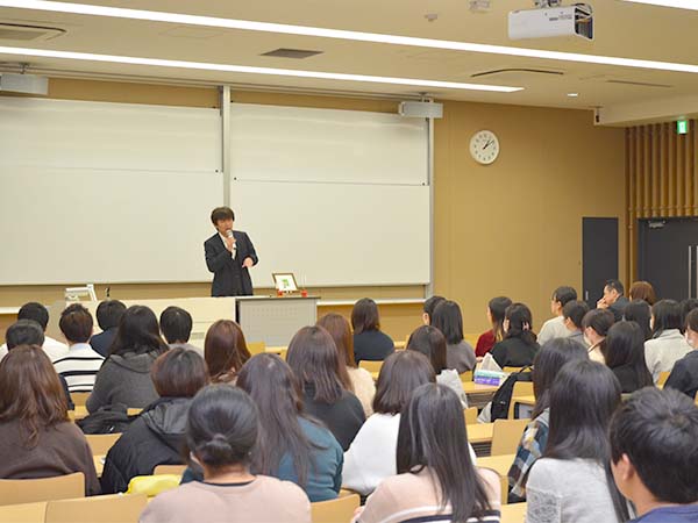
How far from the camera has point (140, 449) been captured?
403cm

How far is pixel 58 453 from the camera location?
3900 mm

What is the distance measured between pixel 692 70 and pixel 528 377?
6516 millimetres

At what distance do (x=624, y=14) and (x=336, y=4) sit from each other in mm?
2460

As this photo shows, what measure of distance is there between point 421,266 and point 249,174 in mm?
2743

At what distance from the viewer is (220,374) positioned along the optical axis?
16.4ft

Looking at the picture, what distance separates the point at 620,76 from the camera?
11.7 m

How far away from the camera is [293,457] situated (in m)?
3.34

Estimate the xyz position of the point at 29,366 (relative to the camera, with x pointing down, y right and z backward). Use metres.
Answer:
(0.39, -1.19, -3.78)

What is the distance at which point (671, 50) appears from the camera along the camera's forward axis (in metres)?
10.2

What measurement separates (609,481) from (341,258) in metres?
10.0

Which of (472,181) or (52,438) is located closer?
(52,438)

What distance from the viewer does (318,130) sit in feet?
41.7

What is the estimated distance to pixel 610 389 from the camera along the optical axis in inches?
118

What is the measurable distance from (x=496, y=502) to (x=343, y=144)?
1025cm

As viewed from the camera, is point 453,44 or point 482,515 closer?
point 482,515

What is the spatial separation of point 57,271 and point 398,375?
26.4ft

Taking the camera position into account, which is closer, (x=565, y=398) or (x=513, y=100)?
(x=565, y=398)

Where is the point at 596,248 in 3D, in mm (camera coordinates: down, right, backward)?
(-201, 3706, -15180)

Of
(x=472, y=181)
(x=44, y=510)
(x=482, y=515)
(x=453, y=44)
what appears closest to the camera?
(x=482, y=515)

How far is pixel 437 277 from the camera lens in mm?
13750

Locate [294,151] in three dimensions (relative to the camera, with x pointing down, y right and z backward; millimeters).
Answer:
(-1359, -669, -12516)

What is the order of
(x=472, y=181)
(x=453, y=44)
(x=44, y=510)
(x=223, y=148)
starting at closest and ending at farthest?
(x=44, y=510), (x=453, y=44), (x=223, y=148), (x=472, y=181)
